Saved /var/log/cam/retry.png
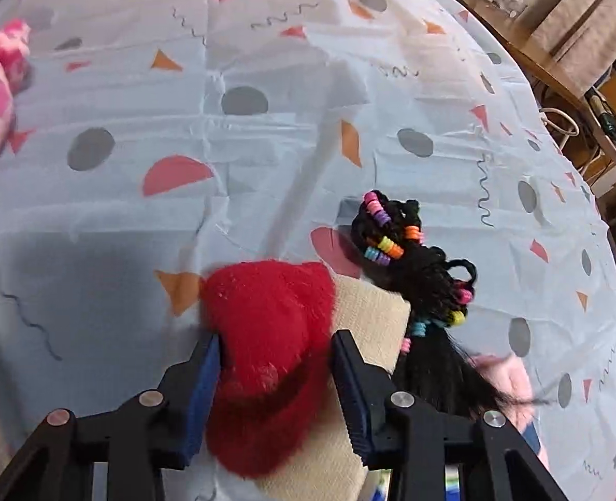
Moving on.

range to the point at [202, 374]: 83 millimetres.
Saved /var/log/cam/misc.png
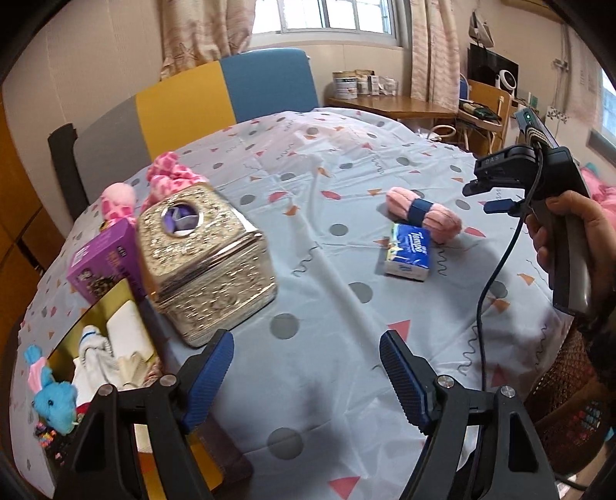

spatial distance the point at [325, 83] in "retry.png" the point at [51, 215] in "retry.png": 192 millimetres.
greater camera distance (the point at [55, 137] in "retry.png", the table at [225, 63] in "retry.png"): The table at [225, 63] in "retry.png".
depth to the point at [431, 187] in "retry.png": 216 millimetres.
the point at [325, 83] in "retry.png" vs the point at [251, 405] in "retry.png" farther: The point at [325, 83] in "retry.png".
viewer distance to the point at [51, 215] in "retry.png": 128 millimetres.
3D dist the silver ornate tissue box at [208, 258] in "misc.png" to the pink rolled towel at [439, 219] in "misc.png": 296 millimetres.
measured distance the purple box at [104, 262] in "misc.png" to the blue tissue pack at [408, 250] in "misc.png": 392 millimetres.
